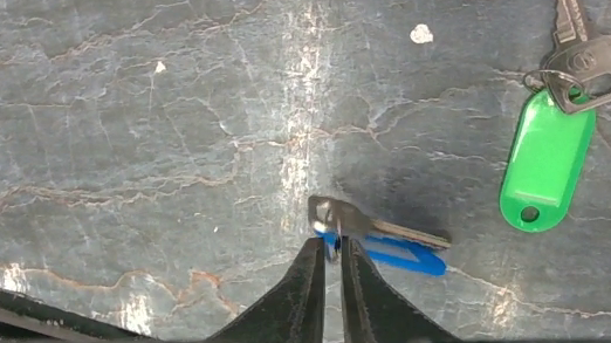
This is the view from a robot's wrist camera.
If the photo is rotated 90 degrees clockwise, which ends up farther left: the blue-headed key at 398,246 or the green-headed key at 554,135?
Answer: the blue-headed key
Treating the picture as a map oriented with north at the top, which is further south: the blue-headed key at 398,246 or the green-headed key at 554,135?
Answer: the blue-headed key
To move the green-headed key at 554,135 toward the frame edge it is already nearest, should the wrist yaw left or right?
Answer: left
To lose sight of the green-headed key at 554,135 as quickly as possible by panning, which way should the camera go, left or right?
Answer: left
